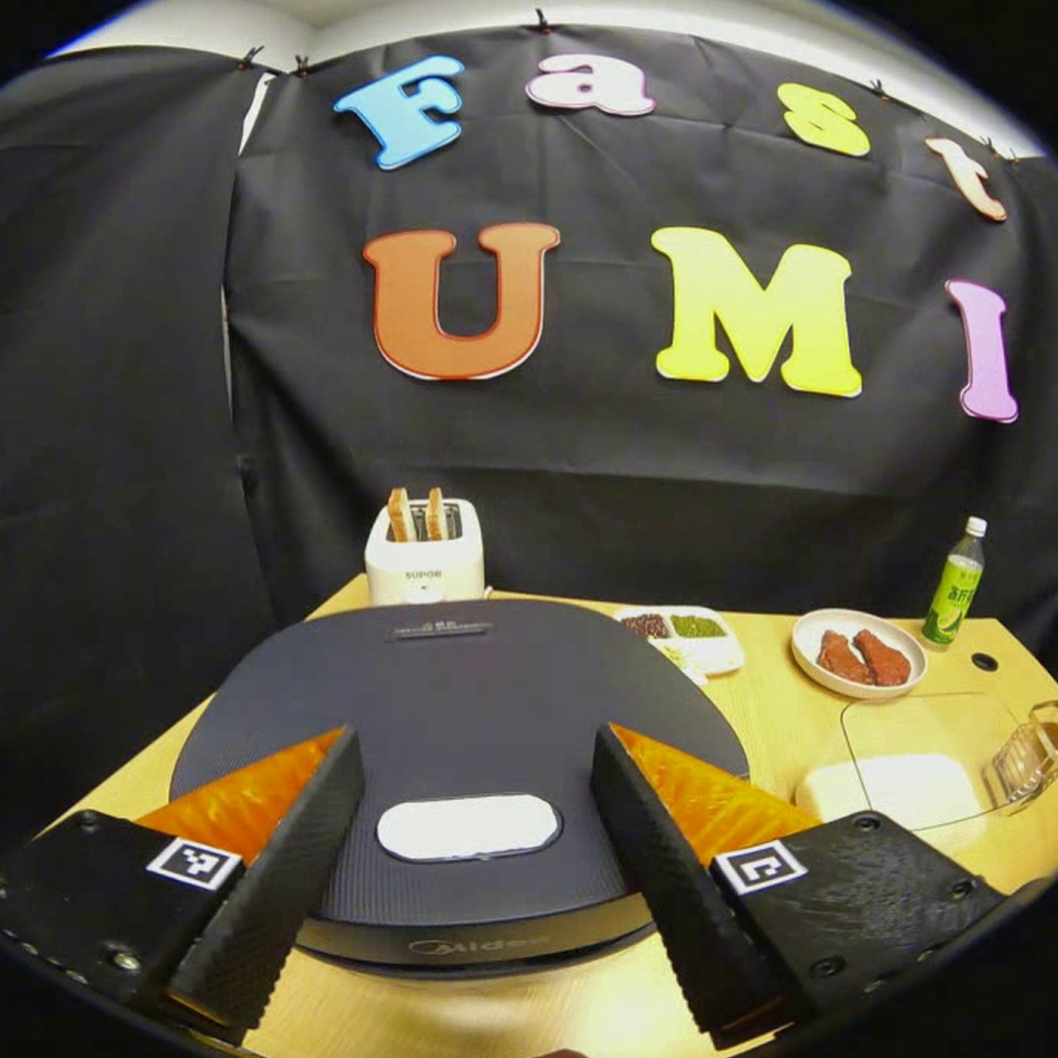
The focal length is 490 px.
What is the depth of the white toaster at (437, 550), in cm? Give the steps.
Real span ≈ 11.5 cm
Opposite edges: (366, 555), (481, 547)
Apparent span = √((481 - 366)² + (555 - 547)²) = 115 px
Distance = focal length × real span / apparent span = 490 × 11.5 / 115 = 49.0 cm
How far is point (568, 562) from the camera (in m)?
0.797
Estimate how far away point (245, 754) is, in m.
0.150
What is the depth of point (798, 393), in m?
0.636
